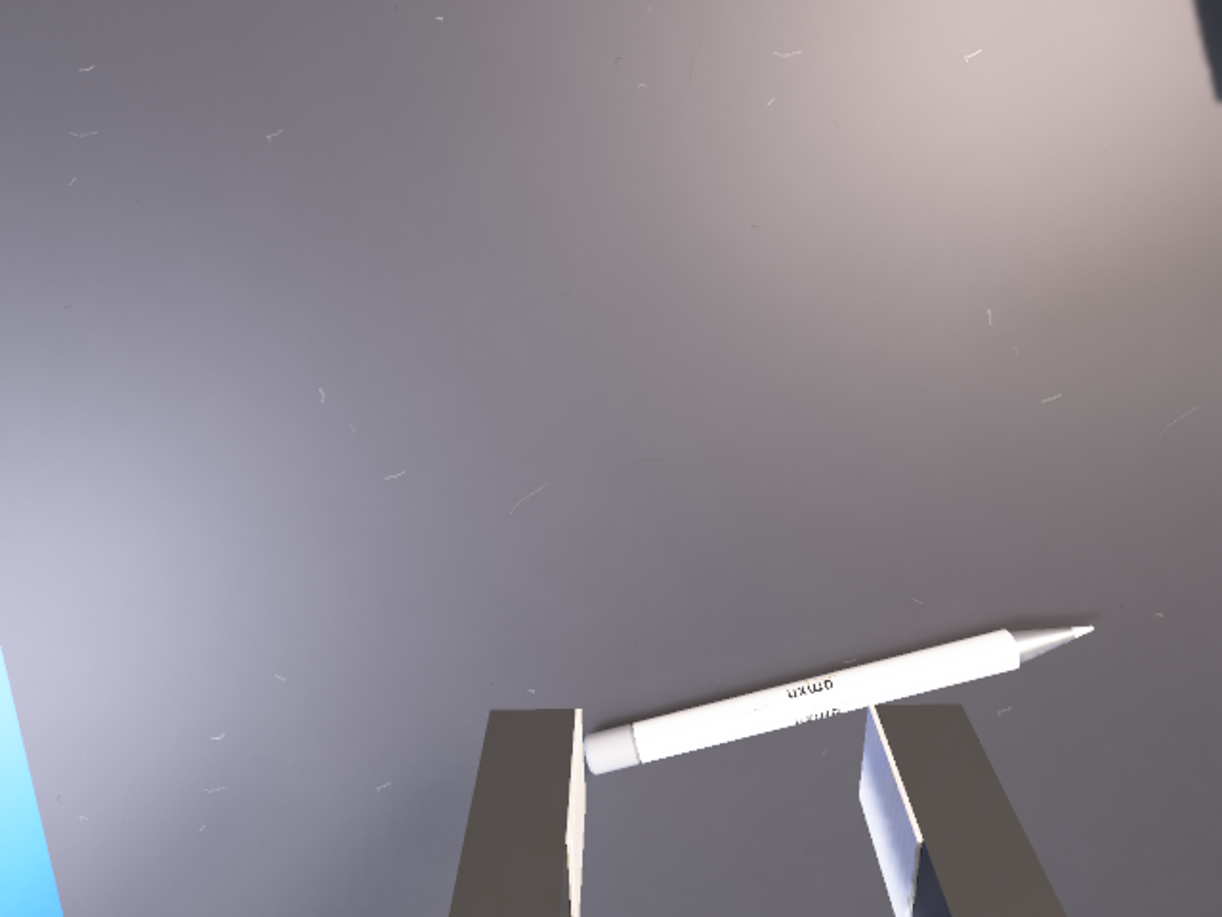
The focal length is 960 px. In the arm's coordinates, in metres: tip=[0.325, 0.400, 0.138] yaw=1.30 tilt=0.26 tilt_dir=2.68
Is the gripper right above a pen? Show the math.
Pen: pixel (820, 696)
Where the gripper would land: (651, 525)
Error right in the picture ≈ 0.039 m
Error up in the picture ≈ -0.041 m
Picture right, in the arm's axes = (cos(yaw), sin(yaw)) = (cos(1.30), sin(1.30)) = (0.267, 0.964)
Picture up, in the arm's axes = (-sin(yaw), cos(yaw)) = (-0.964, 0.267)
Move = error right × picture right + error up × picture up = 0.039 × (0.267, 0.964) + (-0.041) × (-0.964, 0.267) = (0.050, 0.027) m
Goal = tip + move = (0.325, 0.400) + (0.050, 0.027) = (0.375, 0.427) m
Distance to move = √(0.050² + 0.027²) = 0.057 m
Lined up (within 0.02 m)? 0.057 ≥ 0.02, so no
